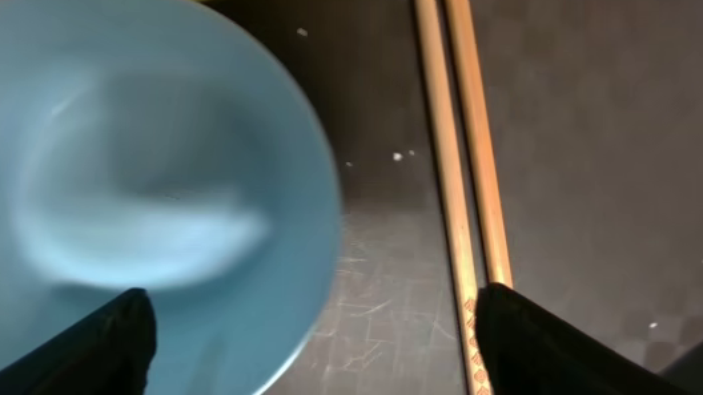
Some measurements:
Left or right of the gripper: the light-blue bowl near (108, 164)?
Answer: Left
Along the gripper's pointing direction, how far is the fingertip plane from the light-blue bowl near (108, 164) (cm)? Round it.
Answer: 6 centimetres
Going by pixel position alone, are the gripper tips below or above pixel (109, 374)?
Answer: Above
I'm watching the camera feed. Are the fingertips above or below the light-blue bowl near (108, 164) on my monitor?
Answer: Below
